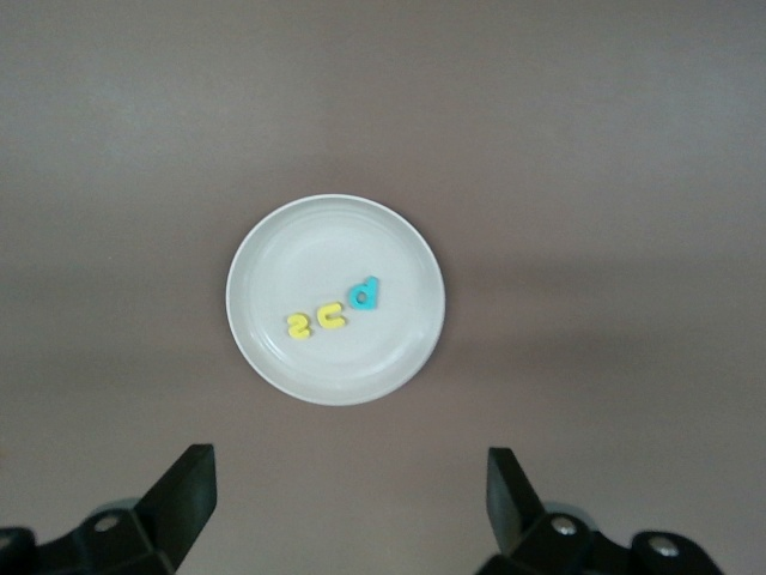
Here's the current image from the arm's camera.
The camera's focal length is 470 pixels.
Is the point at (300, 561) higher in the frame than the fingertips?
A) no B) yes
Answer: A) no
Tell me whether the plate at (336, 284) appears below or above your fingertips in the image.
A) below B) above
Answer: B) above
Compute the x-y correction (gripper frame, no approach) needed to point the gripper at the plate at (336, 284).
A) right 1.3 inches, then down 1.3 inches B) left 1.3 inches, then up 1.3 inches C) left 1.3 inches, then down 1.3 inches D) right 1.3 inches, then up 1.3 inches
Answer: B) left 1.3 inches, then up 1.3 inches
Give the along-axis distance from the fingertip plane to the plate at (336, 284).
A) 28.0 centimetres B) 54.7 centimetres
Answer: A) 28.0 centimetres
